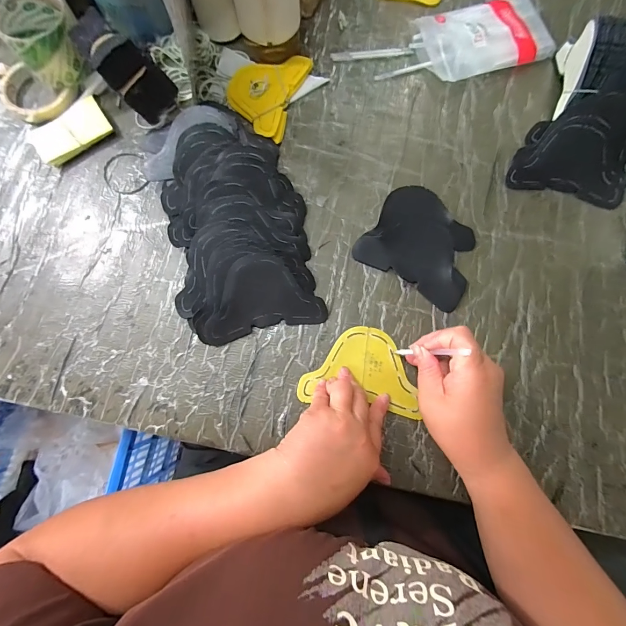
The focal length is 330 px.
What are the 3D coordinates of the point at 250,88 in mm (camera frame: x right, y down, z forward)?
(-82, -297, 419)

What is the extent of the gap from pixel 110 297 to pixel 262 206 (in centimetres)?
20.9

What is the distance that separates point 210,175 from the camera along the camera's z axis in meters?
0.366

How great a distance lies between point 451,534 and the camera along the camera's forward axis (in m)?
0.365

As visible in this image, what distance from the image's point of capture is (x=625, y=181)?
0.389 m

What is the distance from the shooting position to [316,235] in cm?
39.7

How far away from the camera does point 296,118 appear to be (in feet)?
1.404

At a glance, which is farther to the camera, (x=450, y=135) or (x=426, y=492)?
(x=450, y=135)

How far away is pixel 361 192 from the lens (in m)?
0.407

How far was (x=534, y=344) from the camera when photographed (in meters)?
0.362

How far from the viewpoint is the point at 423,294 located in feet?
1.242

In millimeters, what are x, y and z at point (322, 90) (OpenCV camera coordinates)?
(13, -305, 433)

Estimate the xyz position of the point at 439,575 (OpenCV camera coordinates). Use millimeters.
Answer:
(88, 183, 234)

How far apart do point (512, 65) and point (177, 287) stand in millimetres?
527

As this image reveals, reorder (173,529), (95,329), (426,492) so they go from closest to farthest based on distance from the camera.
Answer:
(173,529)
(426,492)
(95,329)

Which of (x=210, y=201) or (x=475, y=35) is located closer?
(x=210, y=201)

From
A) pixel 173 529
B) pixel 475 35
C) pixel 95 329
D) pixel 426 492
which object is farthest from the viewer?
pixel 475 35

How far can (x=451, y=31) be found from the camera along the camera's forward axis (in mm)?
418

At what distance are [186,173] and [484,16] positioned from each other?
1.478 ft

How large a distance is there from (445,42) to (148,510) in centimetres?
61.8

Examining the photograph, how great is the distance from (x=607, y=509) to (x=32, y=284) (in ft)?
2.188

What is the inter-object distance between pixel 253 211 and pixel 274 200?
30 millimetres
